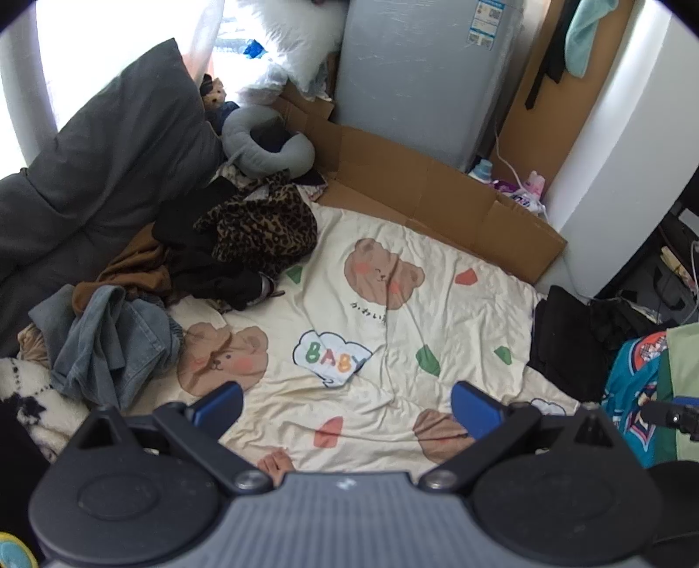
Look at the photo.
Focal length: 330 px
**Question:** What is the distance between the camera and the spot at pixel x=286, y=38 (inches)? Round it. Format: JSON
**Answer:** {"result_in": 25}

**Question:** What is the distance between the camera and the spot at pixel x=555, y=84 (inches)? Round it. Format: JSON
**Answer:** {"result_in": 25}

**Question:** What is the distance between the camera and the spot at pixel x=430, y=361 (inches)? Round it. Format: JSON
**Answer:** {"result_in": 27}

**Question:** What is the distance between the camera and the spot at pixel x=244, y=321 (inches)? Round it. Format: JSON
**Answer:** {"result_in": 27}

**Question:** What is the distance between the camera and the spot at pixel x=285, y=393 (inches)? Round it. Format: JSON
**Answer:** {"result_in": 24}

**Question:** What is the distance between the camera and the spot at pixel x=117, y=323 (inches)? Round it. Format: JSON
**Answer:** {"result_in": 20}

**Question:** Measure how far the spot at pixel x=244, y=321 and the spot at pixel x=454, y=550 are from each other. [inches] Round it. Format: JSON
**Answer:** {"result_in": 27}

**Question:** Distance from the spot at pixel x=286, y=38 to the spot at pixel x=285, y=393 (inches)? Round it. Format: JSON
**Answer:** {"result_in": 36}

